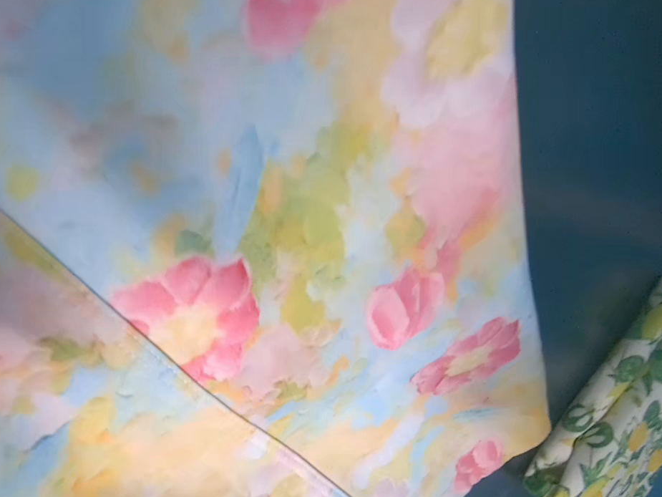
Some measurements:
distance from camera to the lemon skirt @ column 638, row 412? 40.1 cm.
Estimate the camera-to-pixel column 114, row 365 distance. 11.8 cm.
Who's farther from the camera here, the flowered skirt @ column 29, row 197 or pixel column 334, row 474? Pixel column 334, row 474.
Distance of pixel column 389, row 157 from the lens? 15.7 cm.
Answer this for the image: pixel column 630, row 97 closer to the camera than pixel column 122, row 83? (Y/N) N.
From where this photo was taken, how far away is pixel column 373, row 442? 21.8 cm.
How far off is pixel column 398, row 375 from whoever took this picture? 20.7 cm.
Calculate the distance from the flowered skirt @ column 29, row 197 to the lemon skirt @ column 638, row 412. 42.5 cm.
